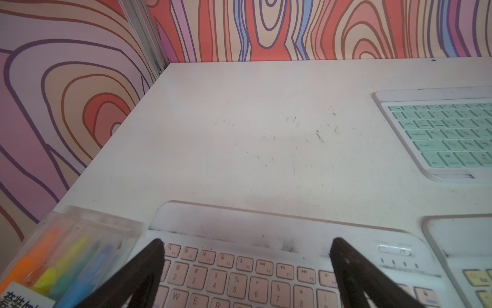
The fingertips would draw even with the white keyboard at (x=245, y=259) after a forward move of 3.1 cm.
